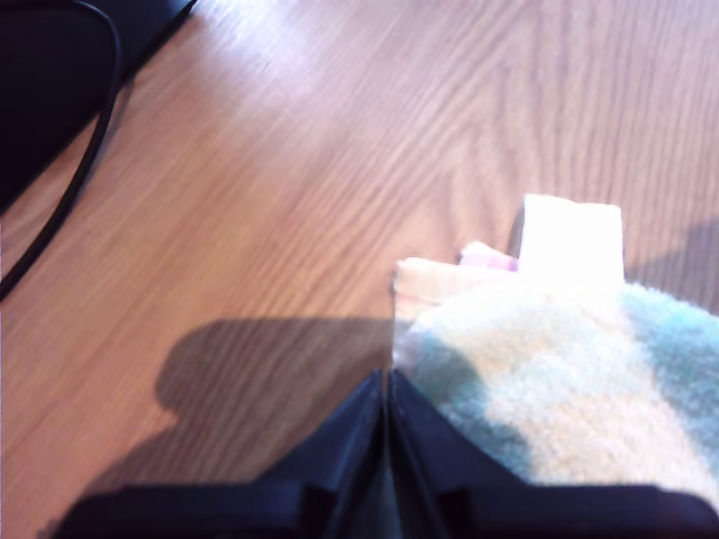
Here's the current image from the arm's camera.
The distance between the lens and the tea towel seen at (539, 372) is 124 mm.
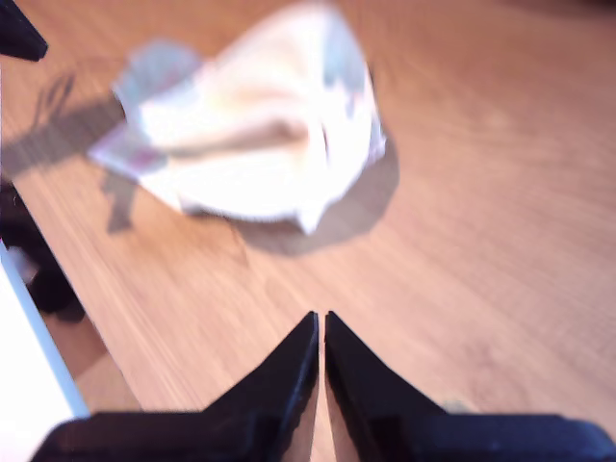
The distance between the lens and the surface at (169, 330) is 265 mm.
